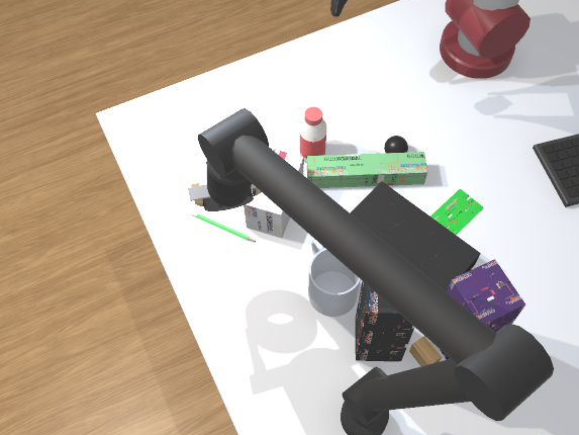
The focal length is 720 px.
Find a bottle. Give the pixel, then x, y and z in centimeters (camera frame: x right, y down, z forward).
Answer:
(312,134), at (3.9, -14.1, 121.1)

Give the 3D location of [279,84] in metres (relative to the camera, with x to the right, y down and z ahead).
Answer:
(-0.020, -0.256, 1.377)

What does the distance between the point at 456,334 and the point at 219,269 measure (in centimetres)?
65.6

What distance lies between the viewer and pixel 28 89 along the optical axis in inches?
100.61

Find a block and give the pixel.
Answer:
[424, 352]

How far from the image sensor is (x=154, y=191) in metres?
1.263

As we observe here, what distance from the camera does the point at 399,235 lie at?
1.169 metres

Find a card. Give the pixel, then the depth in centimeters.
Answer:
[457,211], 123.7 centimeters

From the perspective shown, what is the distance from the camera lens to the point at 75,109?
251.0 centimetres

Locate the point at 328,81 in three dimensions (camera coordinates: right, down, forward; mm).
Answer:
(76, -263, 1380)

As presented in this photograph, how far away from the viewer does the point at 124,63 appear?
261.1cm

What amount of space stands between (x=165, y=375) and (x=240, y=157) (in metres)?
1.442

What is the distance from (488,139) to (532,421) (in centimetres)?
50.7

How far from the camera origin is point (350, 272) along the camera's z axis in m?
1.158

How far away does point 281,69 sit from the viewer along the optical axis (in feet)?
4.579

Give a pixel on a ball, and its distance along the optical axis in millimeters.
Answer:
[396,145], 1257 millimeters

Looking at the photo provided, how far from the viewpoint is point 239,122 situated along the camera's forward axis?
0.754 meters
